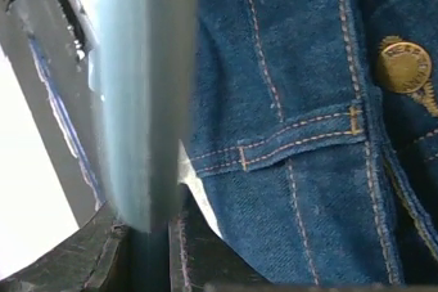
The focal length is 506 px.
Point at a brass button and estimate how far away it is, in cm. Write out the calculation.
Pixel: (406, 66)
Endpoints: (404, 41), (404, 93)
Apparent span = 93 - 41 = 52 px
Real span ≈ 1.6 cm
Depth = focal length × real span / apparent span = 506 × 1.6 / 52 = 15.6 cm
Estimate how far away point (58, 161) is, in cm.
45.9
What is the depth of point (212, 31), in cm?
21.0
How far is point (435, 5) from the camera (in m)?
0.153
